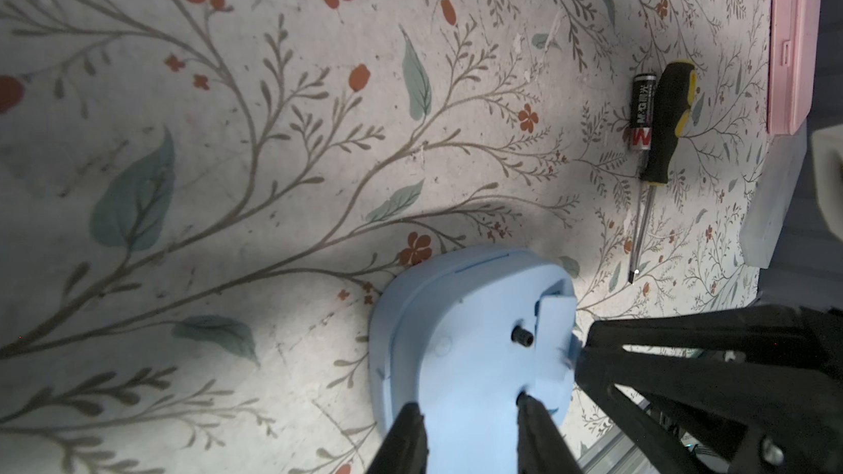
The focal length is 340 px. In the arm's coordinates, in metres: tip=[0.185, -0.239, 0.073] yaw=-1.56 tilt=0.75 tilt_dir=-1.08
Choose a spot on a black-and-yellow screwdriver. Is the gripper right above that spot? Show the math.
Black-and-yellow screwdriver: at (667, 123)
Going straight down, the gripper lands at: (428, 386)
Error right in the picture ≈ 0.206 m
Error up in the picture ≈ 0.094 m
Picture right, in the arm's axes = (cos(yaw), sin(yaw)) = (cos(-1.56), sin(-1.56)) = (0.011, -1.000)
Picture up, in the arm's axes = (-sin(yaw), cos(yaw)) = (1.000, 0.011)
Move = error right · picture right + error up · picture up = 0.206 · (0.011, -1.000) + 0.094 · (1.000, 0.011) = (0.096, -0.205) m
Target = tip + move = (0.185, -0.239) + (0.096, -0.205) = (0.281, -0.444) m
Length of the move = √(0.096² + (-0.205)²) = 0.226 m
Lined up (within 0.02 m)? 0.226 ≥ 0.02, so no
